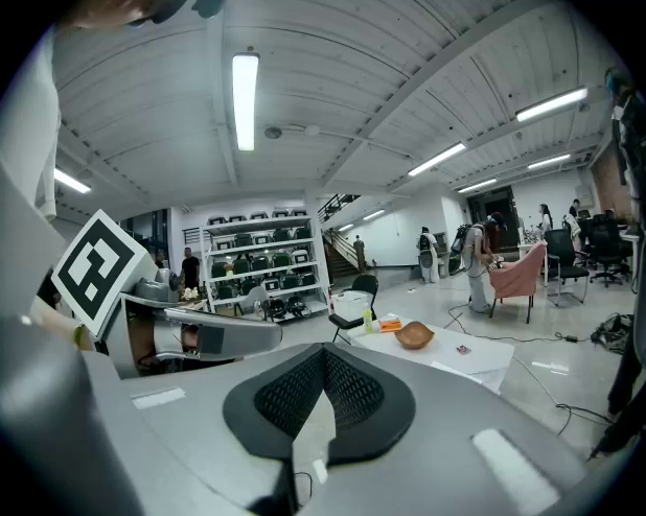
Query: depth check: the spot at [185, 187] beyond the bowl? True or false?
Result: True
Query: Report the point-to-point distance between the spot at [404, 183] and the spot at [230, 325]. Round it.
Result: Approx. 4.6 meters
